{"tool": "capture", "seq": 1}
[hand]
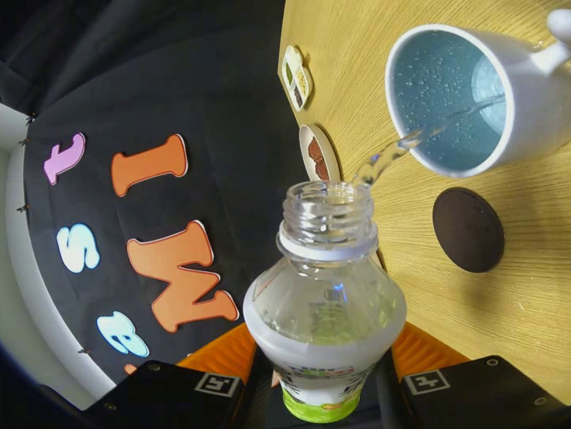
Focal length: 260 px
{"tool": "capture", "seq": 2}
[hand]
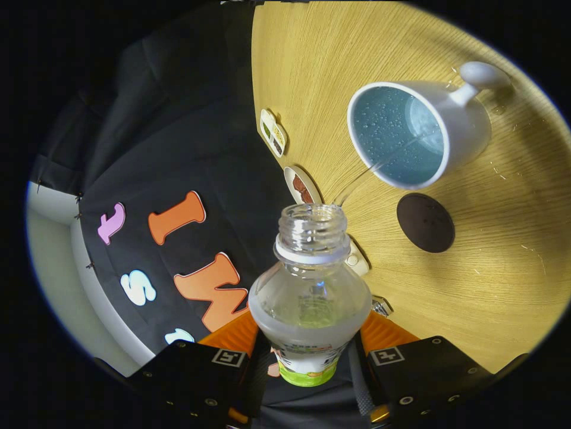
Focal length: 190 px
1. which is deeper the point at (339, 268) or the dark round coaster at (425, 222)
dark round coaster at (425, 222)
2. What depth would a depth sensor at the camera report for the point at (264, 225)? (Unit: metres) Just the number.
0.710
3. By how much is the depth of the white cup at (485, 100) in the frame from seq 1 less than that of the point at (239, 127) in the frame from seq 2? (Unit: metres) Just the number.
0.675
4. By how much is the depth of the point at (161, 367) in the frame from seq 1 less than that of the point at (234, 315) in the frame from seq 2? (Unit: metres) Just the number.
0.557
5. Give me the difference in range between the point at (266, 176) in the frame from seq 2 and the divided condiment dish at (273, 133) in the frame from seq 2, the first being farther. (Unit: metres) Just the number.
0.244
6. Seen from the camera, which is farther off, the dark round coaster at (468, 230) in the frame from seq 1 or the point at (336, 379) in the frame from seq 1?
dark round coaster at (468, 230) in the frame from seq 1
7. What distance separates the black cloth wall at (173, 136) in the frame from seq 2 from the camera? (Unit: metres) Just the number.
0.781
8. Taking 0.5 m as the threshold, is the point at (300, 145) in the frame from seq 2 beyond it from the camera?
No
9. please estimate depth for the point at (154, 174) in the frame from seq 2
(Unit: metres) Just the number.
0.745
